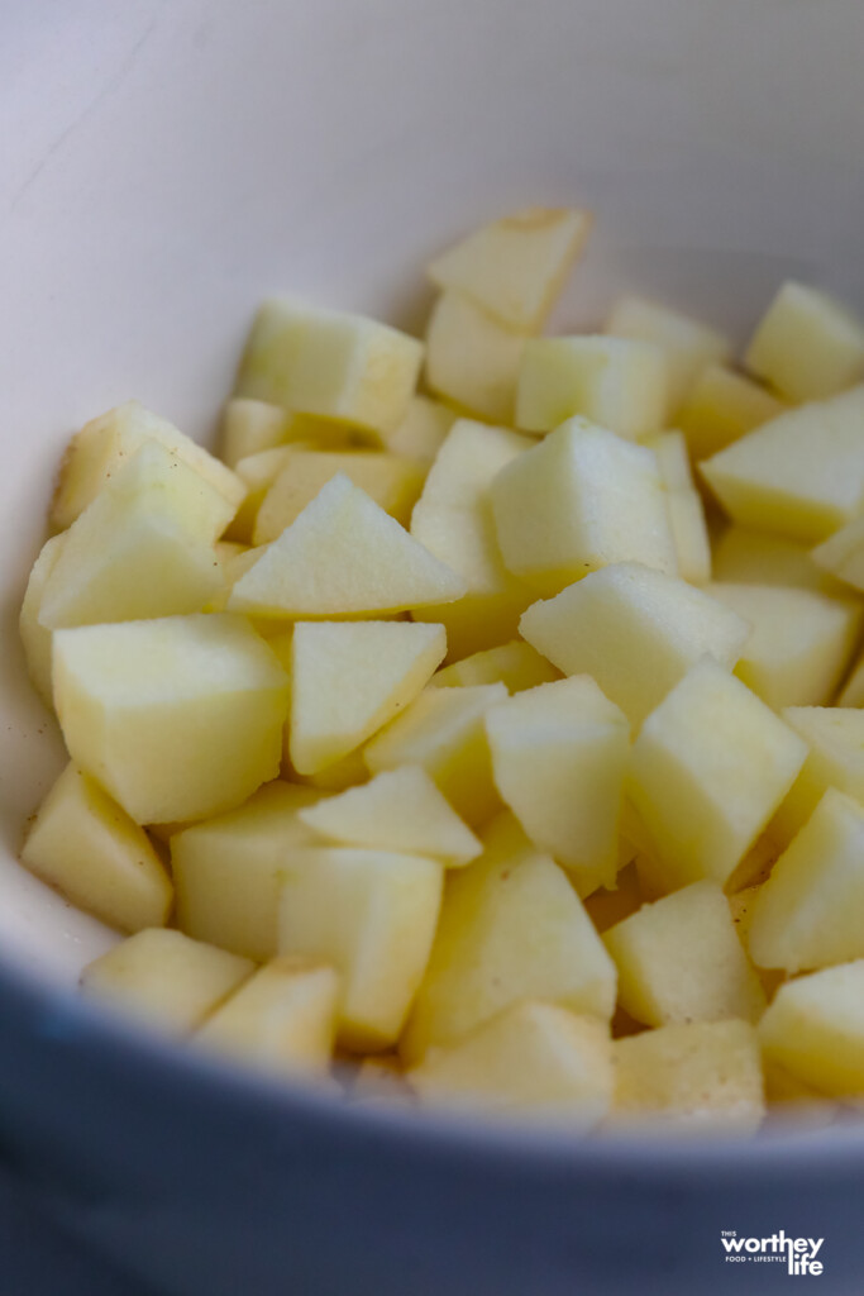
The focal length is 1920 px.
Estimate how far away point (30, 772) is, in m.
0.20
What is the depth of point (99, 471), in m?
0.21
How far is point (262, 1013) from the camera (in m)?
0.17
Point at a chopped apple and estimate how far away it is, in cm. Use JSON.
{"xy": [507, 948], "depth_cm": 18.0}
